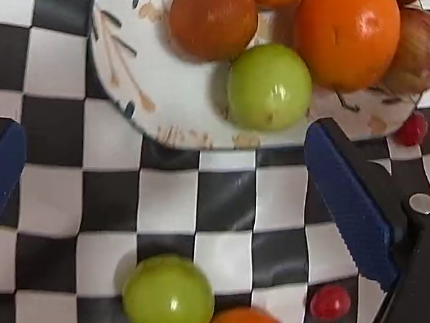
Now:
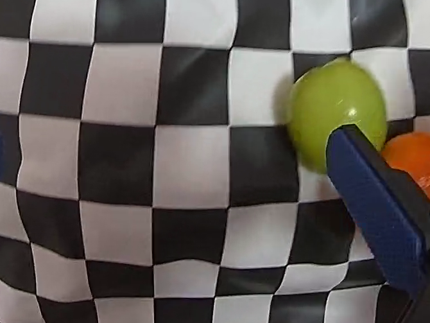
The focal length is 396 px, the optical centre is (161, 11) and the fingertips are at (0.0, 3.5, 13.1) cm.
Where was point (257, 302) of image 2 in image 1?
out of view
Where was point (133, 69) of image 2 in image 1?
out of view
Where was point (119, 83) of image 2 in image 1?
out of view
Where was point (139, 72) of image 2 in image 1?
out of view
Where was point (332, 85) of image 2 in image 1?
[158, 283]
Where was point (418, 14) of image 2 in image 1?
[270, 198]
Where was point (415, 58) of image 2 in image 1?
[259, 240]
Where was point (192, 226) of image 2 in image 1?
out of view
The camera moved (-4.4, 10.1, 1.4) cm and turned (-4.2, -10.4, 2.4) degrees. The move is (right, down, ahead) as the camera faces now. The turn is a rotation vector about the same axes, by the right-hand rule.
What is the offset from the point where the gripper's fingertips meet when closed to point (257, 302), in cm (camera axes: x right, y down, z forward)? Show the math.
Match in image 1: out of view, so can't triangulate
Depth by eye: about 20.1 cm
Right of the camera: about 6.2 cm
Down from the camera: about 19.1 cm
Offset = (right, down, depth) - fingertips = (6.2, 19.1, 20.1) - (0.0, 3.5, 13.1) = (6.2, 15.6, 7.0) cm
Is that point where the fingertips would close? no
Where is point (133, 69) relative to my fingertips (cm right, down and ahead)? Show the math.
Match in image 1: out of view, so can't triangulate
Depth by eye: about 20.4 cm
Right of the camera = (x - centre x) * depth / focal length = (133 - 161) * 20.4 / 396 = -1.4 cm
Down from the camera = (y - centre y) * depth / focal length = (69 - 11) * 20.4 / 396 = 3.0 cm
Offset = (right, down, depth) - fingertips = (-1.4, 3.0, 20.4) - (0.0, 3.5, 13.1) = (-1.4, -0.5, 7.3) cm
Is that point where the fingertips would close? no
